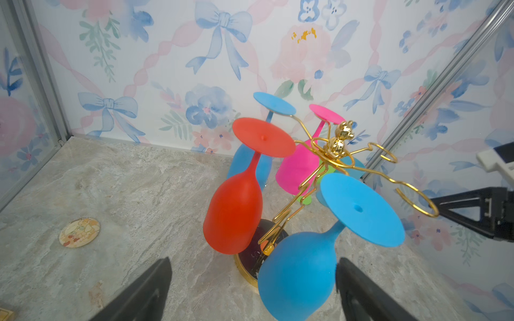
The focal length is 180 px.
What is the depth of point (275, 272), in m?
0.213
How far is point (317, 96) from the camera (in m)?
0.636
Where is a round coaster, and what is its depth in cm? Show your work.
Location: (79, 232)
Opposite edges: (72, 221), (86, 244)
Size in the image = sqrt((86 - 72)^2 + (244 - 221)^2) = 27 px
Real size ≈ 5.4 cm
Distance = focal length * real size / size in the image = 180 * 5.4 / 27 = 36.0 cm
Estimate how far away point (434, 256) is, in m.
0.645
